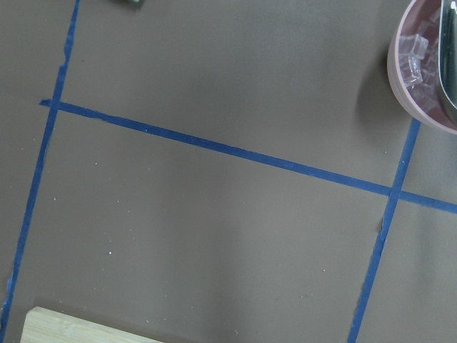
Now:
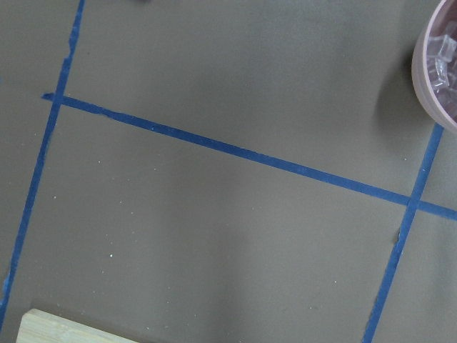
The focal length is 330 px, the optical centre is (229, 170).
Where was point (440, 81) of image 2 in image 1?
[413, 77]
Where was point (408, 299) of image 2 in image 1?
[393, 285]
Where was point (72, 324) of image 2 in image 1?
[74, 319]
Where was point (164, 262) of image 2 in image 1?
[161, 257]
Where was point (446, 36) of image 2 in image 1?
[418, 34]
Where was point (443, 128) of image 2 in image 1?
[420, 122]
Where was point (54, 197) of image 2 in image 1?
[54, 199]
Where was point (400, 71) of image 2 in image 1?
[378, 69]
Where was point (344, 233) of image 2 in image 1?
[331, 223]
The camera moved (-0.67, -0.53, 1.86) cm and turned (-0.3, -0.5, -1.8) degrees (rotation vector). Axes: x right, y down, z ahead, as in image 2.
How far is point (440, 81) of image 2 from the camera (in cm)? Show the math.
Same point in image 1: (413, 77)
Lens distortion: small
With the camera's turn undone = (413, 77) rotated by (0.3, 0.5, 1.8) degrees = (420, 81)
Shift in x = 420 - 440 = -20 px
Pixels from centre = 420 - 229 = 191 px
Depth = (focal length * move right - pixels from centre * move ahead) / shift = (330 * (-0.67) - 191 * 1.86) / (-20) = (-221.1 - 355.26) / (-20) = -576.36 / (-20) = 28.8 cm
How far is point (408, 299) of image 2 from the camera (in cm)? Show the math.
Same point in image 1: (393, 285)
Lens distortion: small
With the camera's turn undone = (393, 285) rotated by (0.3, 0.5, 1.8) degrees = (393, 289)
Shift in x = 393 - 408 = -15 px
Pixels from centre = 393 - 229 = 164 px
Depth = (focal length * move right - pixels from centre * move ahead) / shift = (330 * (-0.67) - 164 * 1.86) / (-15) = (-221.1 - 305.04) / (-15) = -526.14 / (-15) = 35.1 cm
